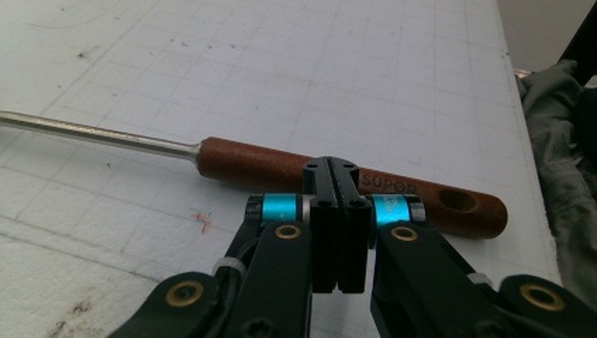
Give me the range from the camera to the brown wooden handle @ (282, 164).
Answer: 12.2 cm
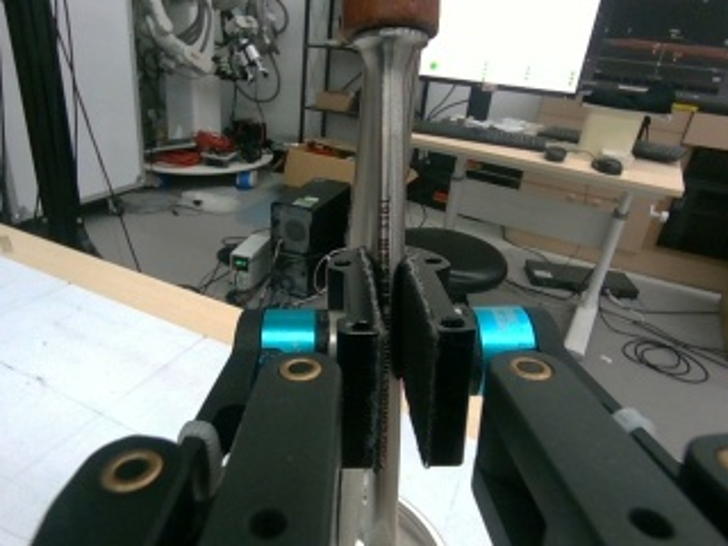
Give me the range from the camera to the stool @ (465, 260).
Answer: 123.2 cm
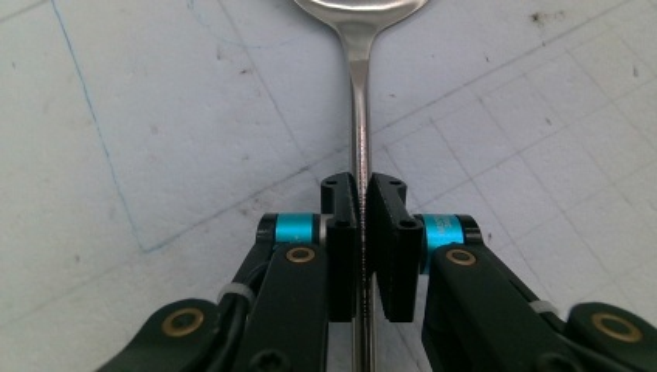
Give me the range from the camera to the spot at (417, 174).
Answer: 11.7 cm
